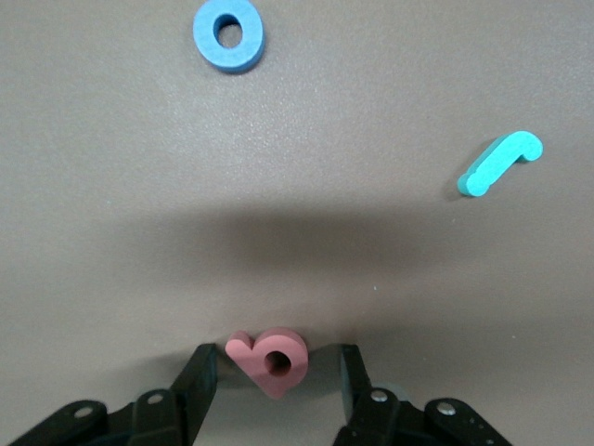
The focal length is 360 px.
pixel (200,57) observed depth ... 135 mm
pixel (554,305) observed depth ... 154 mm
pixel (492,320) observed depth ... 154 mm
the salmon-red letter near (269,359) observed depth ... 151 mm
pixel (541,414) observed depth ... 162 mm
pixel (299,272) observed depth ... 148 mm
